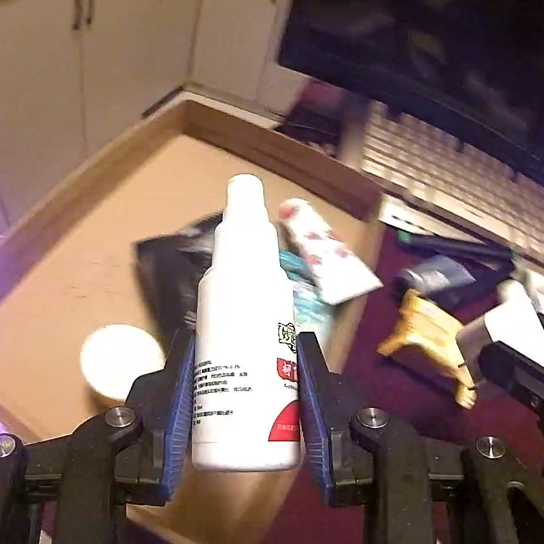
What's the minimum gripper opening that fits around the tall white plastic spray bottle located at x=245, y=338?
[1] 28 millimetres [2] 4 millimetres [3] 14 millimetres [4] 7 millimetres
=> [1]
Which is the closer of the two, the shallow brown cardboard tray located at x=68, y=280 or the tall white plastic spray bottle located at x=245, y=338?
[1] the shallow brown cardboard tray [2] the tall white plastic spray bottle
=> [2]
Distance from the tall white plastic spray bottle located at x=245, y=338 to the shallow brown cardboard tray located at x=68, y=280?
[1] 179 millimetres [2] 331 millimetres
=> [1]
